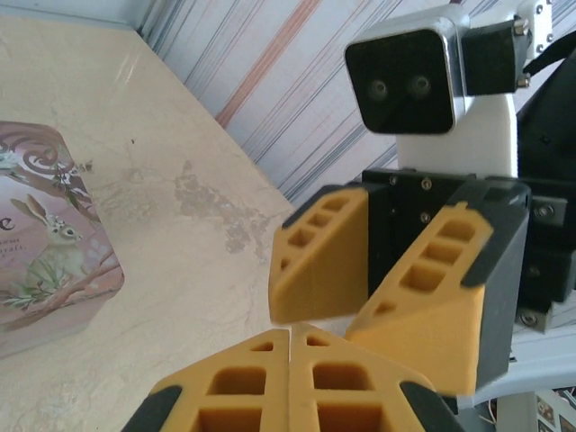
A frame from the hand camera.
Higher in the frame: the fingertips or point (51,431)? The fingertips are higher in the frame.
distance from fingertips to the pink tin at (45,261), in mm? My estimate: 238 millimeters.
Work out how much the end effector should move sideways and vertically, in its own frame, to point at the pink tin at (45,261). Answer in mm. Go 177 millimeters left and 71 millimeters down.
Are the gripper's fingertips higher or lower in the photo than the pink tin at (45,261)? The gripper's fingertips are lower in the photo.
